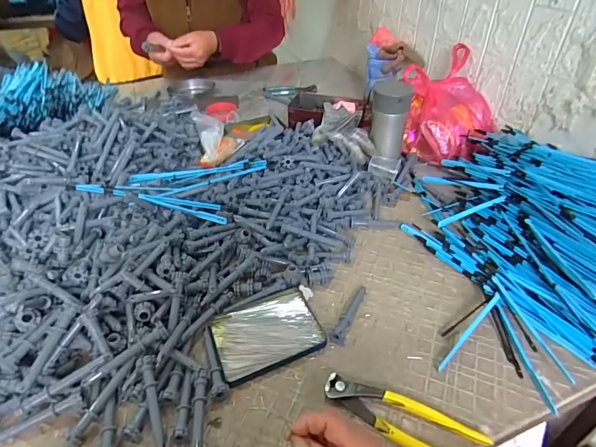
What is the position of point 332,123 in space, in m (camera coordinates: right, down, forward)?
(0.073, -0.212, 0.777)

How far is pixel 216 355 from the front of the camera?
45.5 cm

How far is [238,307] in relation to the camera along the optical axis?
51.4cm

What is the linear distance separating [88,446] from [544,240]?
1.961 ft

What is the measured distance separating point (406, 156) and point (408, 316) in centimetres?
39.0

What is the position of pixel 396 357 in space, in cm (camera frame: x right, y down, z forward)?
(11.8, 16.0, 45.5)

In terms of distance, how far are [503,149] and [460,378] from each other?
41.2 cm

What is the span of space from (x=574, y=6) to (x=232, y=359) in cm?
71.0

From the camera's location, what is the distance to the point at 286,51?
1716 mm

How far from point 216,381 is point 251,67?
1.102 meters

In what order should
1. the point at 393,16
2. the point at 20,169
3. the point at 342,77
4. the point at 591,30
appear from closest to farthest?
1. the point at 591,30
2. the point at 20,169
3. the point at 393,16
4. the point at 342,77

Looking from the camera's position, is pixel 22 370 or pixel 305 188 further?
pixel 305 188

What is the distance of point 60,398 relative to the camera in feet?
1.351

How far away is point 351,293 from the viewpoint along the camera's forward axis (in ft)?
1.745

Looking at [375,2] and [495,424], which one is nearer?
[495,424]

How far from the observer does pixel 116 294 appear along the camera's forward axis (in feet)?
1.585

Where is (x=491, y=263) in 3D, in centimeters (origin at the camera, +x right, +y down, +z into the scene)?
(27.7, 5.7, 53.3)

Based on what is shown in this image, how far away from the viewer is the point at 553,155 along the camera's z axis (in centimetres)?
57.9

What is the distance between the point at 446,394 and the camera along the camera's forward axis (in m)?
0.421

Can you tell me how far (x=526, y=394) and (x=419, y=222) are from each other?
11.82 inches

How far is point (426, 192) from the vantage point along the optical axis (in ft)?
2.313

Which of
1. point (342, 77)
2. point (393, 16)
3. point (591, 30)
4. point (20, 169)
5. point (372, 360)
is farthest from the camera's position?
point (342, 77)
